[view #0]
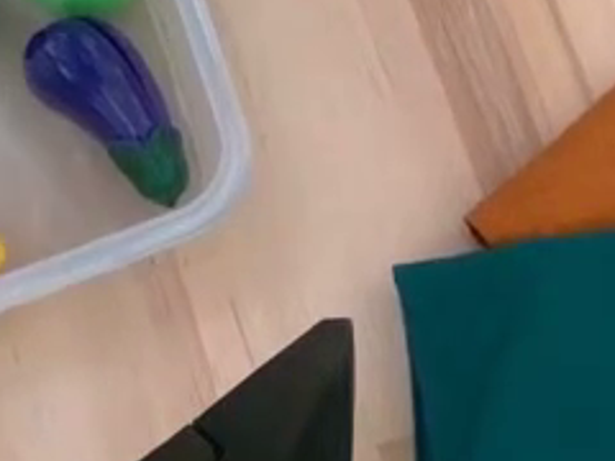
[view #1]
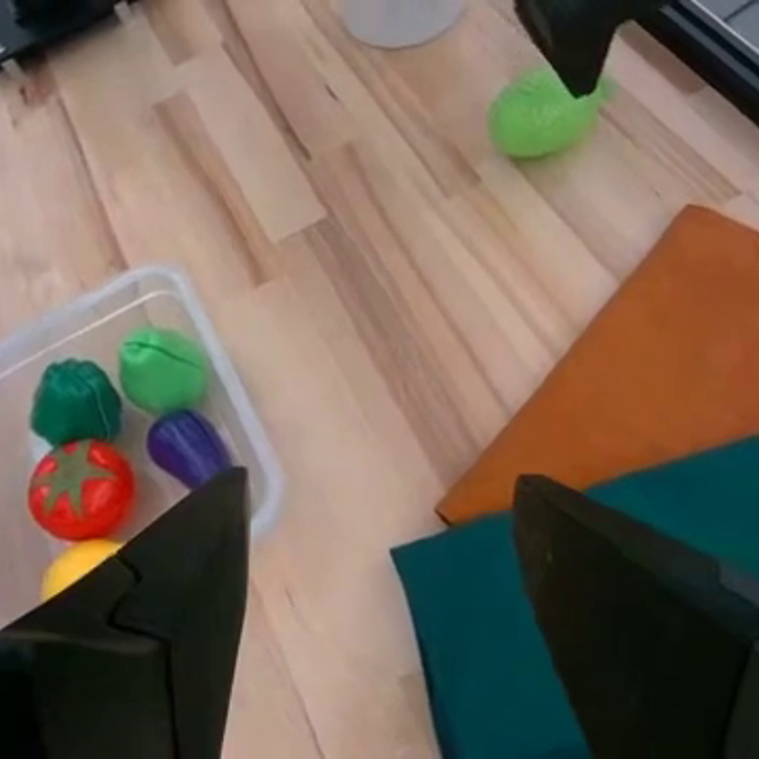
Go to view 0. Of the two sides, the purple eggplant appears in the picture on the left.
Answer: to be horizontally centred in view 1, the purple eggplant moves right.
